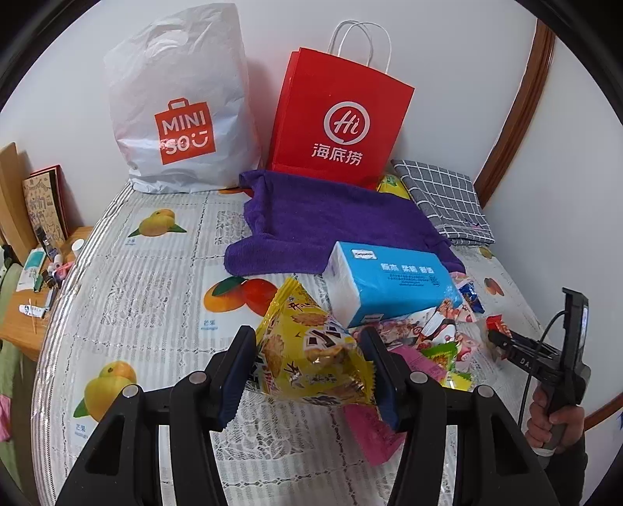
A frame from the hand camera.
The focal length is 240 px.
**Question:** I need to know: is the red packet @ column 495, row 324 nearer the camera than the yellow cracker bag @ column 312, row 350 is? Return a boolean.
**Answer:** false

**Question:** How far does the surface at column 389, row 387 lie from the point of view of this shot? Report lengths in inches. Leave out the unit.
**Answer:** 2.8

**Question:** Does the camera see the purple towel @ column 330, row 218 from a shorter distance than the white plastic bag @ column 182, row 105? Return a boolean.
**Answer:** false

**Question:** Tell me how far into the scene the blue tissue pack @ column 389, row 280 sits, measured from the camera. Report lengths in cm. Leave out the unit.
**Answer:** 22.9

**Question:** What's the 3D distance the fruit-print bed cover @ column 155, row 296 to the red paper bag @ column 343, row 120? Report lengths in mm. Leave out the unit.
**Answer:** 386

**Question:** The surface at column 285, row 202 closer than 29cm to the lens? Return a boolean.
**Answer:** false

